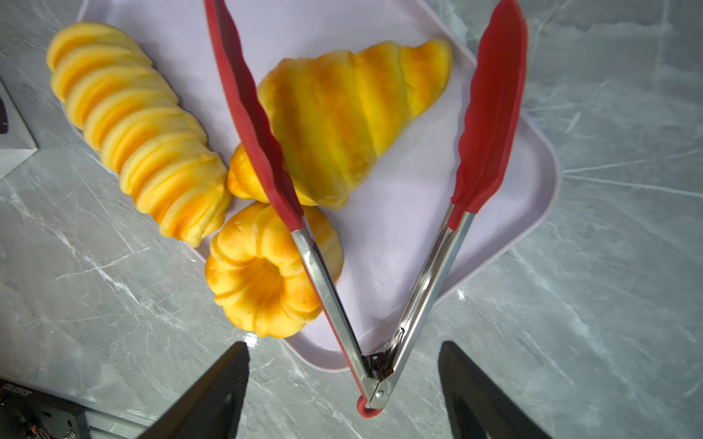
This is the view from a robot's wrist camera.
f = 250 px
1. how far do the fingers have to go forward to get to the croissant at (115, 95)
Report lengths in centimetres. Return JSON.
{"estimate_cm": 9.8}
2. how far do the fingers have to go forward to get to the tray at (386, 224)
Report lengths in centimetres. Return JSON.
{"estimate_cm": 9.1}
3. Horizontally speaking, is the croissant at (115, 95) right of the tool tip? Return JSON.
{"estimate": false}
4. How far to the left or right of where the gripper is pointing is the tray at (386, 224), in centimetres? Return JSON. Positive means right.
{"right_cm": 2.9}
